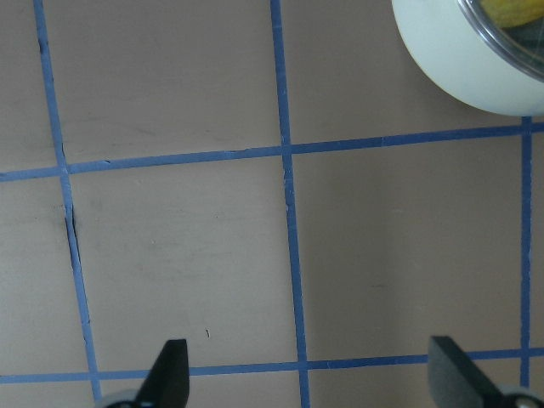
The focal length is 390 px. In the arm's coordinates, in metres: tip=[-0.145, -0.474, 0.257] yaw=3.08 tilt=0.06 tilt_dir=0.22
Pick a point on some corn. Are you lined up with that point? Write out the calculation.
Corn: at (507, 13)
Where the gripper would land: (301, 229)
Offset right in the picture ~ 0.166 m
Offset up in the picture ~ 0.190 m
Picture right, in the arm's axes = (cos(yaw), sin(yaw)) = (cos(3.08), sin(3.08)) = (-0.998, 0.062)
Picture up, in the arm's axes = (-sin(yaw), cos(yaw)) = (-0.062, -0.998)
Move = offset right * picture right + offset up * picture up = 0.166 * (-0.998, 0.062) + 0.190 * (-0.062, -0.998) = (-0.177, -0.179) m
Target = tip + move = (-0.145, -0.474) + (-0.177, -0.179) = (-0.322, -0.653) m
Distance to move = sqrt((-0.177)**2 + (-0.179)**2) = 0.252 m
Lined up (within 0.02 m)? 0.252 >= 0.02, so no
